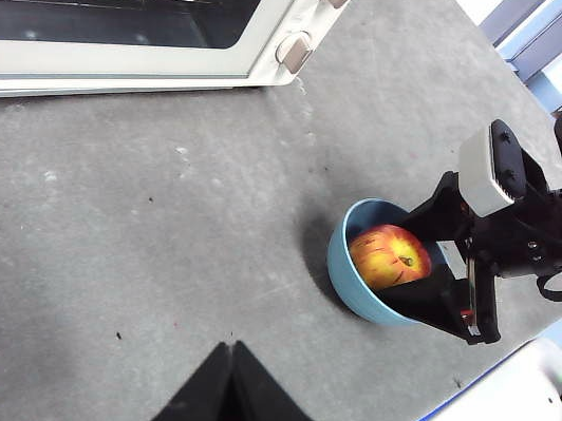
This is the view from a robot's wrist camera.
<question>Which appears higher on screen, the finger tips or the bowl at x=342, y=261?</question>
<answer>The bowl at x=342, y=261</answer>
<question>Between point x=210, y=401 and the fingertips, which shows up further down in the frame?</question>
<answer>Point x=210, y=401</answer>
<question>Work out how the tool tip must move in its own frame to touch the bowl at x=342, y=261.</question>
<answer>Right by 93 millimeters, then down by 89 millimeters, then forward by 269 millimeters</answer>
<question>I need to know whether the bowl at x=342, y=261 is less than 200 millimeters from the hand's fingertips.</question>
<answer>No</answer>
